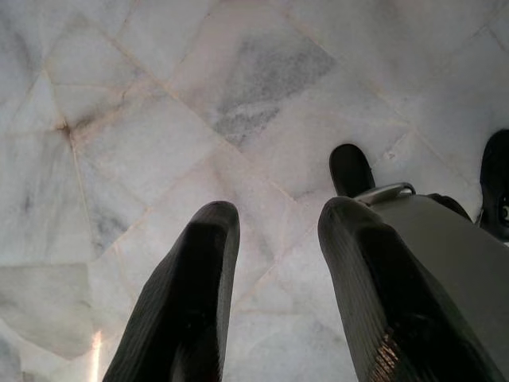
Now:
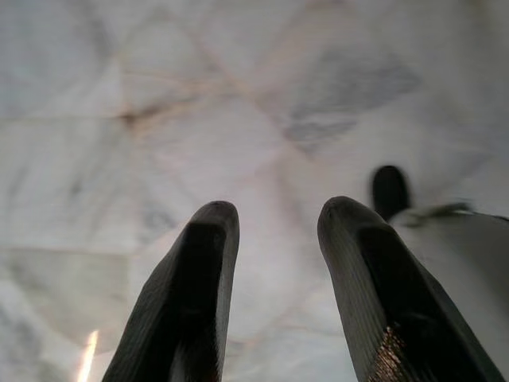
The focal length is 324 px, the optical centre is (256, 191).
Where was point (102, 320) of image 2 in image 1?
[72, 326]
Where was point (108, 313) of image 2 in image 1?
[77, 319]
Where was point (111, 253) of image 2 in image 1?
[70, 262]
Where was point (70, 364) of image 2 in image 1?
[48, 371]
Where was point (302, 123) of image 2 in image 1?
[229, 117]
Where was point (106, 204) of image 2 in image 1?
[57, 216]
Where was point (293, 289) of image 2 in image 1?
[242, 275]
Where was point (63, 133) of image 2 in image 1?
[4, 151]
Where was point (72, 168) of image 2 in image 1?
[19, 185]
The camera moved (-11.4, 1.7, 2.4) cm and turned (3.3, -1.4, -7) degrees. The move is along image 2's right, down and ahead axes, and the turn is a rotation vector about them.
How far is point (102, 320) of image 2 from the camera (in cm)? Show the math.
In image 1: (72, 326)
Lens distortion: small
With the camera's turn undone = (72, 326) rotated by (-3.3, 1.4, 7) degrees = (62, 323)
Shift in x = 62 − 102 = -40 px
Pixels from centre = 62 − 256 = -194 px
Depth = (focal length × move right − pixels from centre × move ahead) ÷ shift = (324 × (-11.4) − (-194) × 2.4) ÷ (-40) = (-3693.6 − (-465.6)) ÷ (-40) = -3228 ÷ (-40) = 80.7 cm
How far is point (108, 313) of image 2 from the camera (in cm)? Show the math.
In image 1: (77, 319)
Lens distortion: small
With the camera's turn undone = (77, 319) rotated by (-3.3, 1.4, 7) degrees = (68, 316)
Shift in x = 68 − 108 = -40 px
Pixels from centre = 68 − 256 = -188 px
Depth = (focal length × move right − pixels from centre × move ahead) ÷ shift = (324 × (-11.4) − (-188) × 2.4) ÷ (-40) = (-3693.6 − (-451.2)) ÷ (-40) = -3242.4 ÷ (-40) = 81.1 cm
